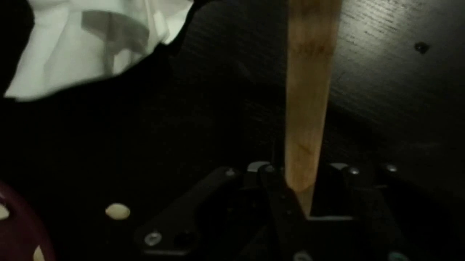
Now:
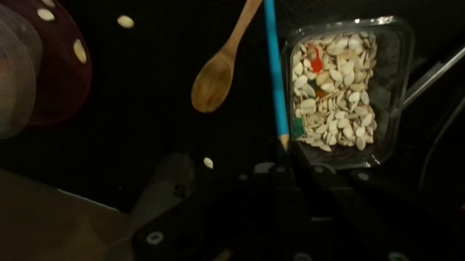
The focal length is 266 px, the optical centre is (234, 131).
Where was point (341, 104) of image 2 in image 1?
out of view
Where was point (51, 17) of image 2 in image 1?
[5, 212]
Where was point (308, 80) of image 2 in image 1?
out of view
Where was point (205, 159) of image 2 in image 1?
out of view
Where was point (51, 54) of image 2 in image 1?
out of view
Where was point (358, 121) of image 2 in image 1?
out of view
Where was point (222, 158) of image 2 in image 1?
out of view
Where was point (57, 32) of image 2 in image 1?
[11, 232]
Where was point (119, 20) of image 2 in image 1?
[107, 207]
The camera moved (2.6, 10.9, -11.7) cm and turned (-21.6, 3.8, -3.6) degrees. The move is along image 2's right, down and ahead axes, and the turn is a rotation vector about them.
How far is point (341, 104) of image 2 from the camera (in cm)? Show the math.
In image 1: out of view, so can't triangulate
Depth: about 35.8 cm
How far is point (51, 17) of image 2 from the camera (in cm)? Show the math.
In image 1: (5, 212)
Lens distortion: small
With the camera's turn undone = (5, 212) rotated by (21.6, -3.8, 3.6) degrees = (-21, 96)
Shift in y = 96 - 17 = 79 px
Pixels from centre = 96 - 131 = -35 px
Depth = (focal length * move down - pixels from centre * move ahead) / shift = (266 * 10.9 - (-35) * (-11.7)) / 79 = (2899.4 - 409.5) / 79 = 2489.9 / 79 = 31.5 cm
